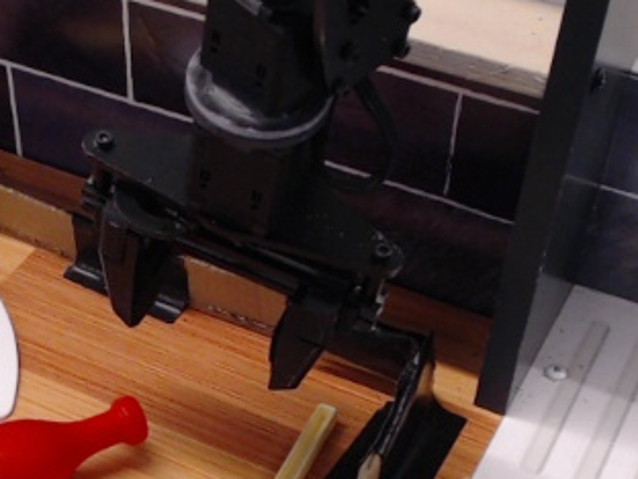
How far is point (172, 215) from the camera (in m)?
0.389
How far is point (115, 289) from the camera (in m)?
0.410
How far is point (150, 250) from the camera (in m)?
0.407
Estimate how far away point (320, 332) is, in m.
0.378
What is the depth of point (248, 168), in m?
0.343
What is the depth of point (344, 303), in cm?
37.7
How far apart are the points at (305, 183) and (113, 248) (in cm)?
6.4
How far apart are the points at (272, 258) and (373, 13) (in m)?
0.097
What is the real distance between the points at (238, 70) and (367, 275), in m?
0.076
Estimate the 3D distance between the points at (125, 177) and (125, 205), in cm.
1.2
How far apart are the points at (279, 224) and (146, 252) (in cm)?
5.4
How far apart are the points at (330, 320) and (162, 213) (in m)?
0.063
